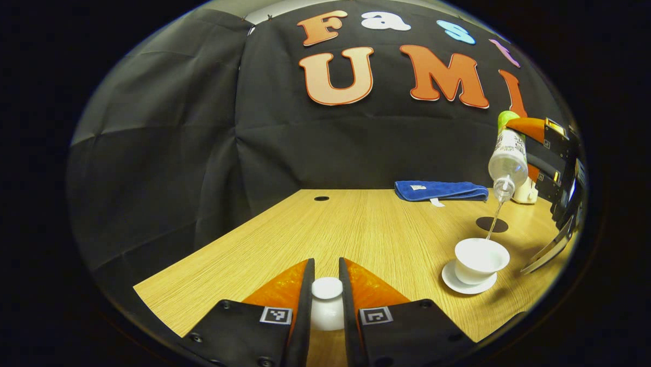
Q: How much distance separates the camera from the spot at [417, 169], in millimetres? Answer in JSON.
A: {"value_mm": 615}
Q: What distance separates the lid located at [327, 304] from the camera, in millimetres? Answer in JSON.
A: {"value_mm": 83}
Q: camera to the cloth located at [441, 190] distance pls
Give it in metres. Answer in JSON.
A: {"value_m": 0.522}
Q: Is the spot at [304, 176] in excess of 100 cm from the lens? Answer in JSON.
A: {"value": false}
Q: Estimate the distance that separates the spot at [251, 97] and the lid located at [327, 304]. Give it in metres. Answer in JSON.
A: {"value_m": 0.814}
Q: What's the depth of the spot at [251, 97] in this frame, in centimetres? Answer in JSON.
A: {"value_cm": 62.5}
